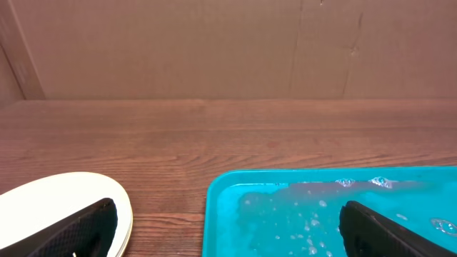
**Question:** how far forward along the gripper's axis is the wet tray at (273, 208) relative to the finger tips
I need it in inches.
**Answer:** Roughly 6.1 inches ahead of the tips.

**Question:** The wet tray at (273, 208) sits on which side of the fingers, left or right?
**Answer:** Right, no doubt.

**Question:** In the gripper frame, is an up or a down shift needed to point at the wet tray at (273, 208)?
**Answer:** Move the gripper down.

